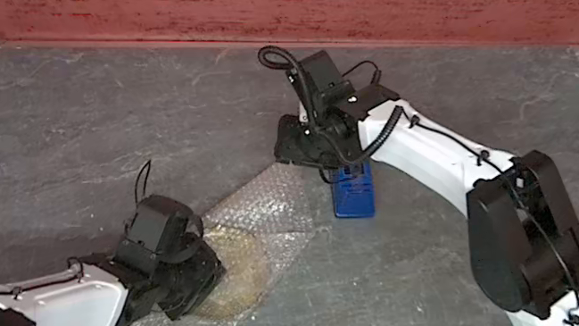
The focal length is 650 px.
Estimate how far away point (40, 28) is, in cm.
124.2
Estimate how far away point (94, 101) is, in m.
1.15
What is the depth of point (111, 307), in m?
0.64
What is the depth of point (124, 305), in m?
0.66
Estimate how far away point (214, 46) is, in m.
1.26
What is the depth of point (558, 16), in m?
1.22
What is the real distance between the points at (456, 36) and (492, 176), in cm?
70.6
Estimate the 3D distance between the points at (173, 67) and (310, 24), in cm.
27.3
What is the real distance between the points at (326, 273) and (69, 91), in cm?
57.0
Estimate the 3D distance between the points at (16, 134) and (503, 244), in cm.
83.2
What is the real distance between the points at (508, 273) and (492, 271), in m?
0.02
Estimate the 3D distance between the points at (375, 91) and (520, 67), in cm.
56.3
